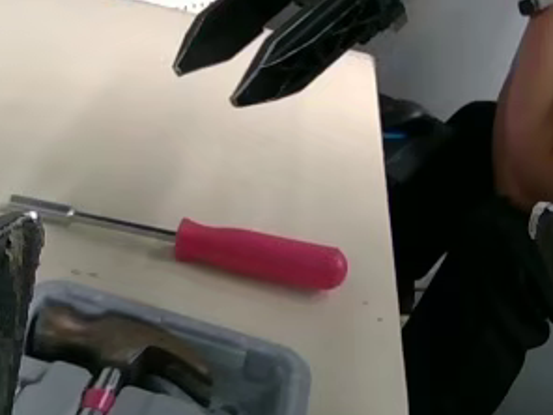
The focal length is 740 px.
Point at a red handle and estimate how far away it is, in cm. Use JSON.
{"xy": [284, 260], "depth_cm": 35.9}
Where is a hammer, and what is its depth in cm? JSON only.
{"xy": [127, 348], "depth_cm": 27.6}
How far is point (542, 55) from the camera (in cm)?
92.3
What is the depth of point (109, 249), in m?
0.36
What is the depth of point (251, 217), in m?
0.41
